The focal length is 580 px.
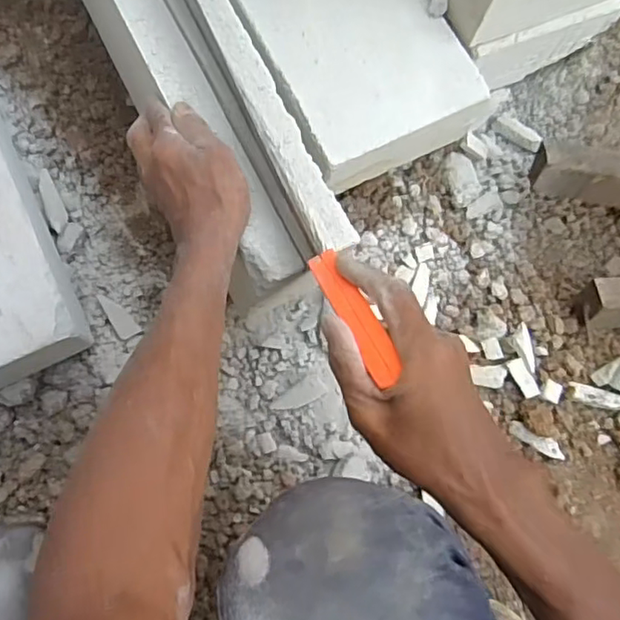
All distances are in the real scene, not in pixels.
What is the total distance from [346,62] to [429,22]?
110 mm

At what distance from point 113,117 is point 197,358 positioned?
17.79 inches

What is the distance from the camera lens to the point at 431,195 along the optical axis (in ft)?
2.41

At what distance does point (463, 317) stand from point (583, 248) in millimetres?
181

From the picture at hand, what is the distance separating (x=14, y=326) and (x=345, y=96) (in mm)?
412

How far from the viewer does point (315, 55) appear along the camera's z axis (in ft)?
2.02

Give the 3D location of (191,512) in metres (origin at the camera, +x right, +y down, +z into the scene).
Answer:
(-0.069, 0.114, 0.337)

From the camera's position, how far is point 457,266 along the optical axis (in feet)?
2.40

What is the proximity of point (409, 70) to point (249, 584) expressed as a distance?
53.0 centimetres

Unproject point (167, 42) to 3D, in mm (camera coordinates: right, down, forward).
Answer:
(-130, -244, 497)

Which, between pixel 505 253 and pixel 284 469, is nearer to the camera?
pixel 284 469

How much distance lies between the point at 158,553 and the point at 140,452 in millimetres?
53

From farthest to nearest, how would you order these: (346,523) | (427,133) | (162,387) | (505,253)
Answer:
(505,253) → (427,133) → (162,387) → (346,523)

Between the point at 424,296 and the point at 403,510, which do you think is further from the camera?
the point at 424,296

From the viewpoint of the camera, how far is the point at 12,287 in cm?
53.1

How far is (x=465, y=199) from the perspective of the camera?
0.74 metres

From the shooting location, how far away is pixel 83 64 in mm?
705

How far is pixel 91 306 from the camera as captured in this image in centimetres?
64.4

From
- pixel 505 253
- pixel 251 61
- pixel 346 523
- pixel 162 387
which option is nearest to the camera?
pixel 346 523

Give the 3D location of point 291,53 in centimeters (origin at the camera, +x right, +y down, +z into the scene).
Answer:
(-2.2, -28.3, 61.7)

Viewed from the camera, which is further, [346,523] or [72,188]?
[72,188]

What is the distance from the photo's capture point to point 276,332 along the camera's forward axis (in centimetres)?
69.4

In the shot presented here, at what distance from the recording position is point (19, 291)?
1.744 ft
